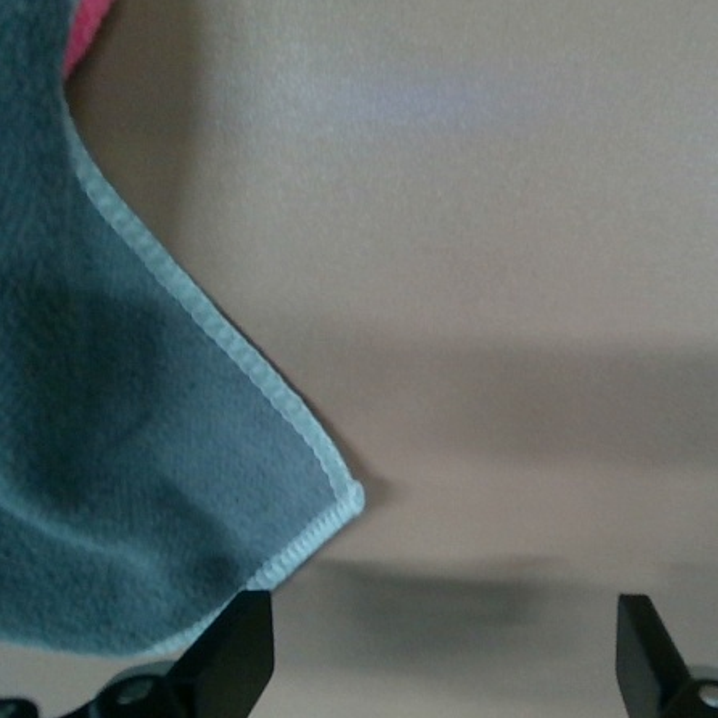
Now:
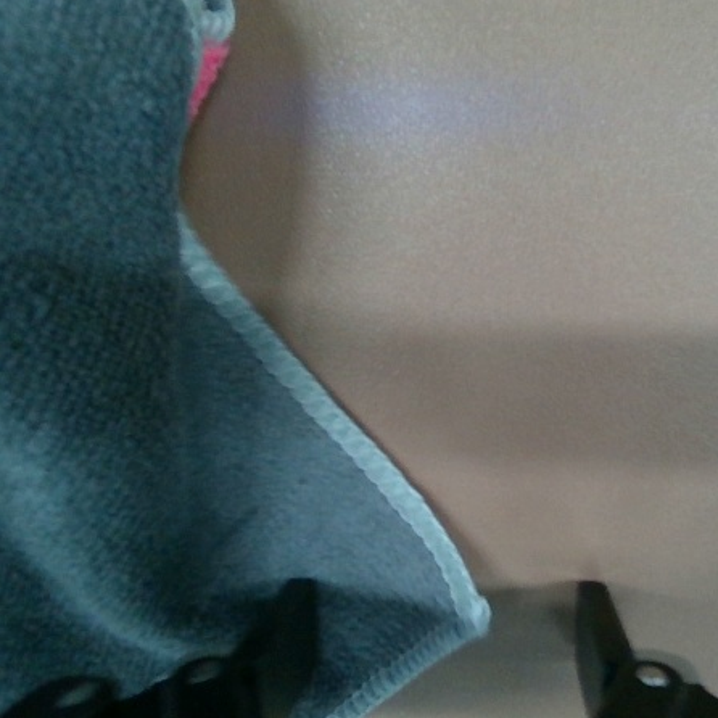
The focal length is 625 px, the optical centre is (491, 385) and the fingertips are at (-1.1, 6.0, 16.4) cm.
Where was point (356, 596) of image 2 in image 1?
[244, 492]
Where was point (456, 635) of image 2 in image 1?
[335, 516]
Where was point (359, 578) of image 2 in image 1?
[247, 476]
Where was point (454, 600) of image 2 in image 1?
[333, 488]
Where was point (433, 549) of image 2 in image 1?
[313, 444]
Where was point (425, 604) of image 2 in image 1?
[308, 496]
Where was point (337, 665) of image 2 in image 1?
[232, 557]
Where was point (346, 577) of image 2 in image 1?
[235, 475]
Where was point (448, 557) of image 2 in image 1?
[326, 451]
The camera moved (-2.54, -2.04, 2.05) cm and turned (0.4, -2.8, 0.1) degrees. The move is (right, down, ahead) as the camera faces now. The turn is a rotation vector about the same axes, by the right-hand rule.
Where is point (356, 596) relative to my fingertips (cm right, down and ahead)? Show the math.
Match in image 1: (244, 492)
Lens distortion: small
With the camera's turn undone = (244, 492) rotated by (-0.4, 2.8, -0.1) degrees = (279, 495)
Shift in y = 495 − 596 = -101 px
Pixels from centre = 495 − 385 = 110 px
Depth = (focal length × move down − pixels from centre × move ahead) / shift = (625 × (-2.04) − 110 × 2.05) / (-101) = (-1275 − 225.5) / (-101) = -1500.5 / (-101) = 14.9 cm
Right of the camera = (x − centre x) × depth / focal length = (356 − 491) × 14.9 / 625 = -3.2 cm
Down from the camera = (y − centre y) × depth / focal length = (596 − 385) × 14.9 / 625 = 5.0 cm
From the fingertips = (right, down, depth) − fingertips = (-3.2, 5.0, 14.9) − (-1.1, 6.0, 16.4) = (-2.1, -1.0, -1.5) cm
Would the fingertips close on that exact spot? maybe
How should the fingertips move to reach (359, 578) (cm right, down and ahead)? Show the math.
Match in image 1: (247, 476)
Lens distortion: small
With the camera's turn undone = (247, 476) rotated by (-0.4, 2.8, -0.1) degrees = (281, 479)
Shift in y = 479 − 578 = -99 px
Pixels from centre = 479 − 385 = 94 px
Depth = (focal length × move down − pixels from centre × move ahead) / shift = (625 × (-2.04) − 94 × 2.05) / (-99) = (-1275 − 192.7) / (-99) = -1467.7 / (-99) = 14.8 cm
Right of the camera = (x − centre x) × depth / focal length = (359 − 491) × 14.8 / 625 = -3.1 cm
Down from the camera = (y − centre y) × depth / focal length = (578 − 385) × 14.8 / 625 = 4.6 cm
From the fingertips = (right, down, depth) − fingertips = (-3.1, 4.6, 14.8) − (-1.1, 6.0, 16.4) = (-2.0, -1.4, -1.6) cm
Would the fingertips close on that exact spot? maybe
